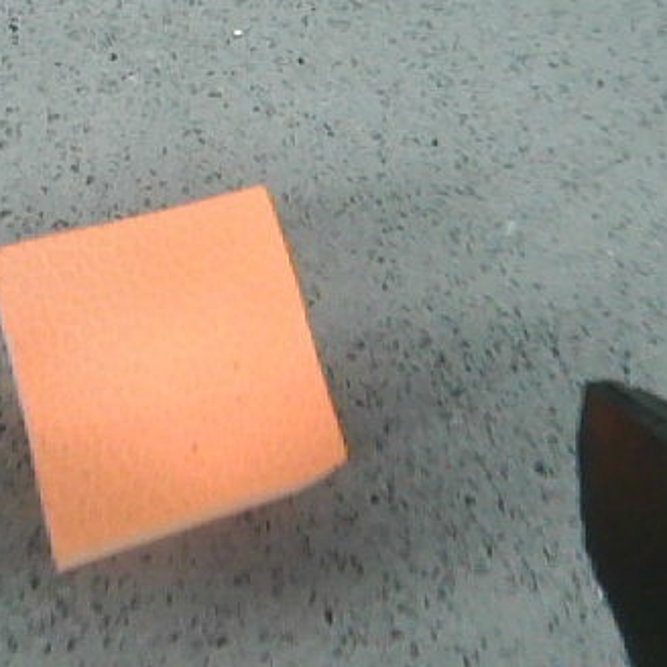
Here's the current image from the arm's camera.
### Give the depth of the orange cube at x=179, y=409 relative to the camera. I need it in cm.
The orange cube at x=179, y=409 sits about 19.0cm away.

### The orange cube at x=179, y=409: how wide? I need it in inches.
Approximately 2.3in.

